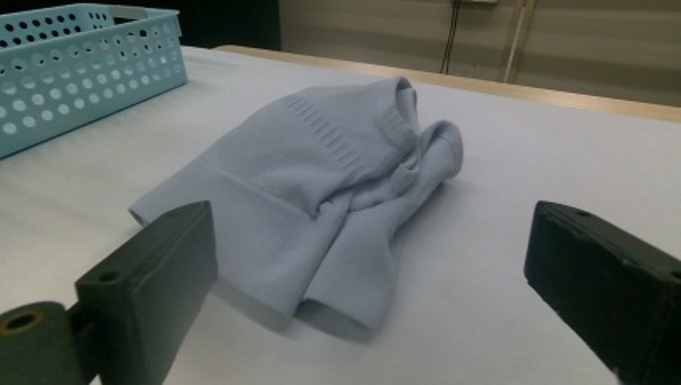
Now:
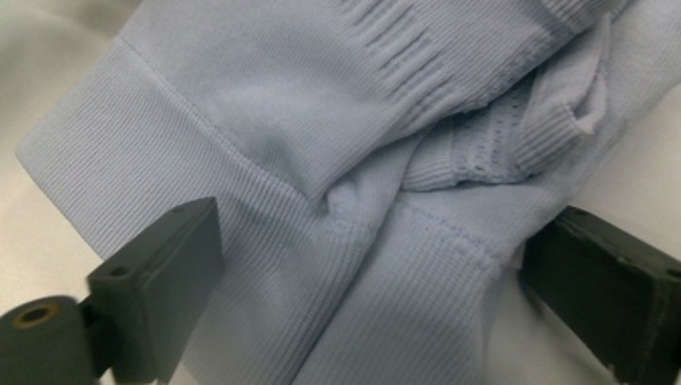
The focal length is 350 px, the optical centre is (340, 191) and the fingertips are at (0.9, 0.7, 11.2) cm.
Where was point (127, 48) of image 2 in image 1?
[205, 162]
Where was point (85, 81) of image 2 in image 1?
[179, 176]
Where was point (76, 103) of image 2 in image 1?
[173, 185]
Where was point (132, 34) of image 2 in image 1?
[208, 156]
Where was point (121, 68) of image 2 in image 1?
[201, 170]
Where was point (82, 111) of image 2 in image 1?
[178, 188]
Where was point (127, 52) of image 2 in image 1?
[205, 163]
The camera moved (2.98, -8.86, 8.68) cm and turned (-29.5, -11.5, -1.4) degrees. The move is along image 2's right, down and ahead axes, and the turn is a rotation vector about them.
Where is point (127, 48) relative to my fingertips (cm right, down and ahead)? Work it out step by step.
Match in image 1: (205, 162)
Lens distortion: small
Without the rotation = (205, 162) rotated by (29.5, 11.5, 1.4) degrees = (267, -42)
Disparity in x = 267 - 127 = 140 px
Pixels from centre = 267 - 340 = -73 px
Depth = (focal length * move right - pixels from centre * move ahead) / disparity = (350 * 2.98 - (-73) * 8.68) / 140 = (1043 - (-633.64)) / 140 = 1676.64 / 140 = 12.0 cm
Right of the camera = (x - centre x) * depth / focal length = (127 - 340) * 12.0 / 350 = -7.3 cm
Down from the camera = (y - centre y) * depth / focal length = (48 - 191) * 12.0 / 350 = -4.9 cm
Offset = (right, down, depth) - fingertips = (-7.3, -4.9, 12.0) - (0.9, 0.7, 11.2) = (-8.2, -5.6, 0.8) cm
Between the fingers? no
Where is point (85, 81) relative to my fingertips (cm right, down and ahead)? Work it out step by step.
Match in image 1: (179, 176)
Lens distortion: small
Without the rotation = (179, 176) rotated by (29.5, 11.5, 1.4) degrees = (242, -22)
Disparity in x = 242 - 85 = 157 px
Pixels from centre = 242 - 340 = -98 px
Depth = (focal length * move right - pixels from centre * move ahead) / disparity = (350 * 2.98 - (-98) * 8.68) / 157 = (1043 - (-850.64)) / 157 = 1893.64 / 157 = 12.1 cm
Right of the camera = (x - centre x) * depth / focal length = (85 - 340) * 12.1 / 350 = -8.8 cm
Down from the camera = (y - centre y) * depth / focal length = (81 - 191) * 12.1 / 350 = -3.8 cm
Offset = (right, down, depth) - fingertips = (-8.8, -3.8, 12.1) - (0.9, 0.7, 11.2) = (-9.7, -4.5, 0.9) cm
Between the fingers? no
